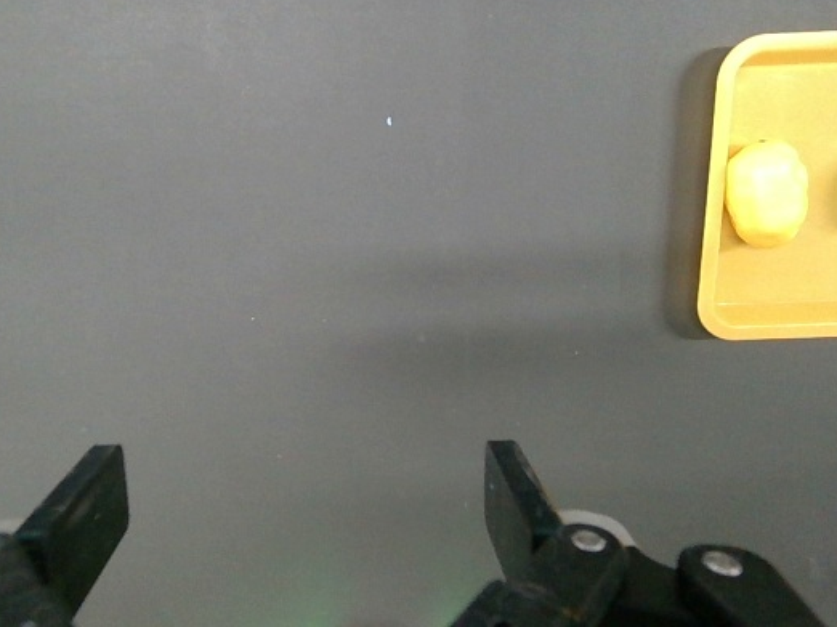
> The potato is how far from the camera?
49.9 cm
